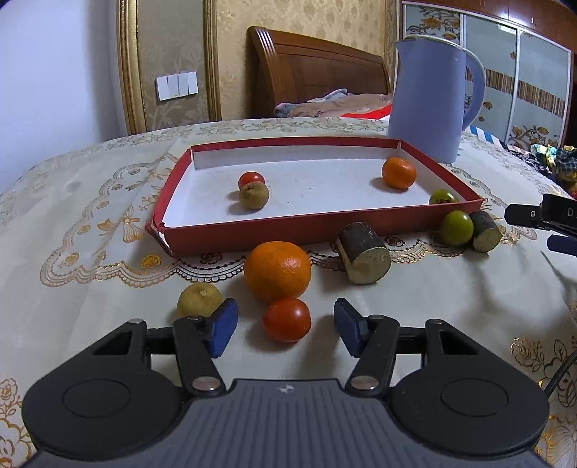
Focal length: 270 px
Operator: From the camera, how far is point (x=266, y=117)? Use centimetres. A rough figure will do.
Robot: Approximately 119 cm.
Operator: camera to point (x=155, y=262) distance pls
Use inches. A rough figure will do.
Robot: 8 in from the camera.
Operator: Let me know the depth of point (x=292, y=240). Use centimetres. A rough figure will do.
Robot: Depth: 21 cm.
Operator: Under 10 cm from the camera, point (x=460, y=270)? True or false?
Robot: false
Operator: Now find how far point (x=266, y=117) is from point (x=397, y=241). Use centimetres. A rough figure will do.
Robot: Around 113 cm, point to point.
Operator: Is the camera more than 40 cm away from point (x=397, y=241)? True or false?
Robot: false
